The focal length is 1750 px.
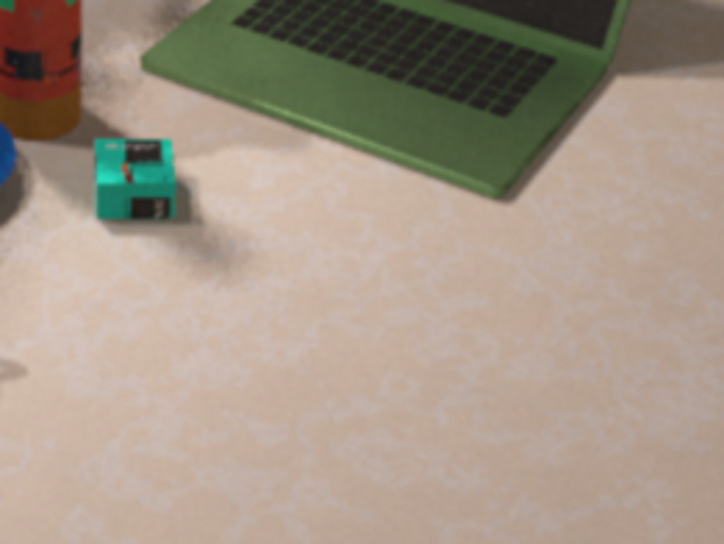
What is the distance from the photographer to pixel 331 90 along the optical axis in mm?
1489

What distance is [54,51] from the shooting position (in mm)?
1364

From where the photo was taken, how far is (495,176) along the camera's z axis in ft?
4.636

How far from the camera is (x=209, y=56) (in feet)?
4.963

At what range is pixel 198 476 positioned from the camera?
1141mm

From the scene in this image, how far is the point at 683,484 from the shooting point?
1.186 metres

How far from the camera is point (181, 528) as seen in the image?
110.4 centimetres

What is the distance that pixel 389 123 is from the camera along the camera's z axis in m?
1.458

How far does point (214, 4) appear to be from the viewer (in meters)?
1.583
